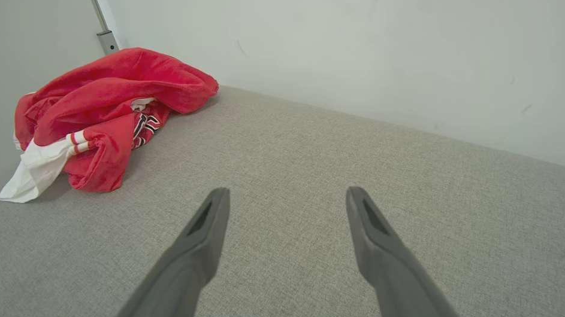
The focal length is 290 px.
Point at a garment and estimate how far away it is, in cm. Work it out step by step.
Location: (94, 115)
Opposite edges: (15, 171), (201, 71)
Span in pixels = sqrt((201 - 15)^2 + (171 - 71)^2) = 211 px
Physical span ≈ 26.0 cm
Distance = focal length * physical span / span in pixels = 290 * 26.0 / 211 = 35.7 cm
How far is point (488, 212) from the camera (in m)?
0.257
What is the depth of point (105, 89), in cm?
34.4
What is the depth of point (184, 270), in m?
0.072
